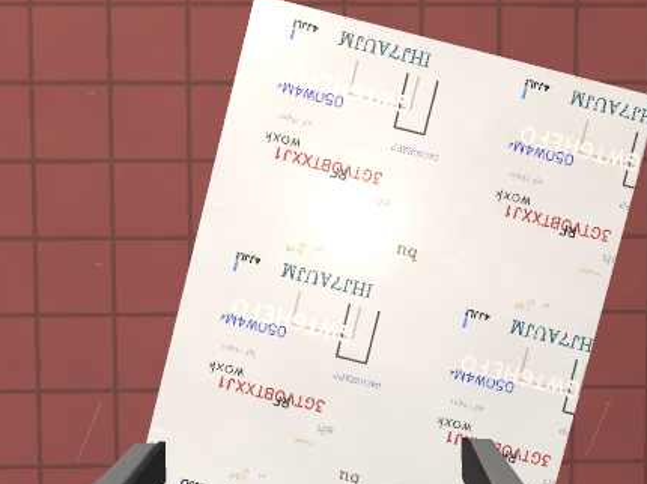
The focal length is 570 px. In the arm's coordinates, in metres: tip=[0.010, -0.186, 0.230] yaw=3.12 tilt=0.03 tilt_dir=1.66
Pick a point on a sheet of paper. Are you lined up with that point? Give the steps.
Sheet of paper: pixel (393, 262)
Spot straight below the gripper: (331, 322)
Gap right in the picture ≈ 0.032 m
Gap up in the picture ≈ 0.031 m
Picture right, in the arm's axes = (cos(yaw), sin(yaw)) = (cos(3.12), sin(3.12)) = (-1.000, 0.022)
Picture up, in the arm's axes = (-sin(yaw), cos(yaw)) = (-0.022, -1.000)
Move = gap right · picture right + gap up · picture up = 0.032 · (-1.000, 0.022) + 0.031 · (-0.022, -1.000) = (-0.033, -0.030) m
New position = tip + move = (0.010, -0.186) + (-0.033, -0.030) = (-0.023, -0.216) m
Length of the move = √((-0.033)² + (-0.030)²) = 0.045 m
Lined up (within 0.02 m)? 0.045 ≥ 0.02, so no
